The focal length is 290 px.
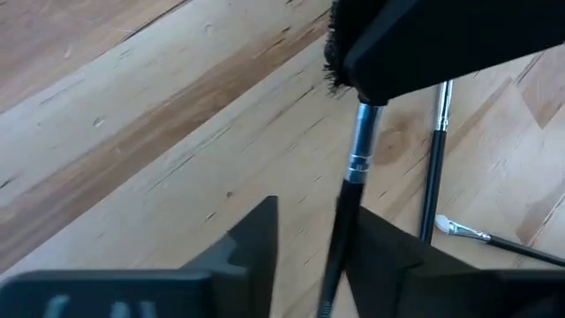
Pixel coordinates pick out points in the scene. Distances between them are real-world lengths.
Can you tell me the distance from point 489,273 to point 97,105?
0.126 meters

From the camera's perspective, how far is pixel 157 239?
113mm

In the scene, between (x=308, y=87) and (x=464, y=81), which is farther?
(x=464, y=81)

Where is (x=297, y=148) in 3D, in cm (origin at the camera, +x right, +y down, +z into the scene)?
(0.6, -0.6, 13.2)

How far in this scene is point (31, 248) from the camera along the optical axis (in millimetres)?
100

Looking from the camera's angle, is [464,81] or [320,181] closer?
[320,181]

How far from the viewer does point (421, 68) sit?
53mm

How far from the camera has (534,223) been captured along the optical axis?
18.0cm

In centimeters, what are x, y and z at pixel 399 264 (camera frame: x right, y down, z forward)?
(2.5, 2.2, 6.1)

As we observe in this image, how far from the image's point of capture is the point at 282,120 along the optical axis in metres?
0.130

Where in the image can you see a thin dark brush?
(352, 189)

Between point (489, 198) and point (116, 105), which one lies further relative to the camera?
point (489, 198)

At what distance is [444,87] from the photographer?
16.0 centimetres

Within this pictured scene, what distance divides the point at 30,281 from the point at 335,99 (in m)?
0.127

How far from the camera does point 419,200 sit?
0.153 metres

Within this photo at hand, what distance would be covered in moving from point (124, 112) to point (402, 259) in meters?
0.108

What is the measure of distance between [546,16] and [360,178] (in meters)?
0.048

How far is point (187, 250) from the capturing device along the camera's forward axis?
0.381 feet
